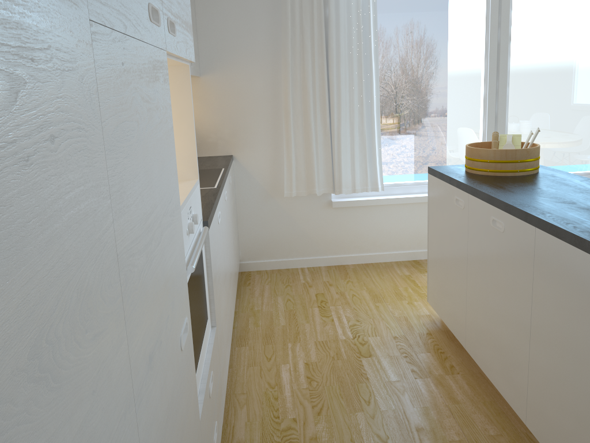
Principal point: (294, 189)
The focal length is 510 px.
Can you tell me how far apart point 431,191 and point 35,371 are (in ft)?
8.91

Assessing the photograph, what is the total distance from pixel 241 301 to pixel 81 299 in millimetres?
3017

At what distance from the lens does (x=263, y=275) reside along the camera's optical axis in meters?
4.03

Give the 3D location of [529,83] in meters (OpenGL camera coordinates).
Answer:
(1.88, 0.85, -4.10)

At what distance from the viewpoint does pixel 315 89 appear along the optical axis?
150 inches

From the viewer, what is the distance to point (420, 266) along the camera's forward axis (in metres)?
4.07

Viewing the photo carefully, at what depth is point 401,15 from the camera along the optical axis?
3926mm

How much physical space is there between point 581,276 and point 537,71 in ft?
9.71

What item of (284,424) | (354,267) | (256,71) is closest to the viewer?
(284,424)

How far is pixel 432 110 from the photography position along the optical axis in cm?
409

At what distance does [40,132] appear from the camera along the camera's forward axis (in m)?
0.52

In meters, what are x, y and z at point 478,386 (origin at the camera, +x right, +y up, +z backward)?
(0.88, -0.95, -2.45)

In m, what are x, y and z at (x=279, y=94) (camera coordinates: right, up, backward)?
(-0.12, 0.72, -3.89)

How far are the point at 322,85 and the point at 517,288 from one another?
226 cm

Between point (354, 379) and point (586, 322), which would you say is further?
point (354, 379)

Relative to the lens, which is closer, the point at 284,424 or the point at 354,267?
the point at 284,424

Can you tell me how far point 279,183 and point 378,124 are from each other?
0.90 metres

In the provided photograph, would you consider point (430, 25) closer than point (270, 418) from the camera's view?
No

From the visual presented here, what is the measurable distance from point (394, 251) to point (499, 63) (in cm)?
171

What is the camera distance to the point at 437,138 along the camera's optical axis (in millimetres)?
4132

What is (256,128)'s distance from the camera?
392cm

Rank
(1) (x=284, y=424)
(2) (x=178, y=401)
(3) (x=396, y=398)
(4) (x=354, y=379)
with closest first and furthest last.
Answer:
(2) (x=178, y=401) < (1) (x=284, y=424) < (3) (x=396, y=398) < (4) (x=354, y=379)

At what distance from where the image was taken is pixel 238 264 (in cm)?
391
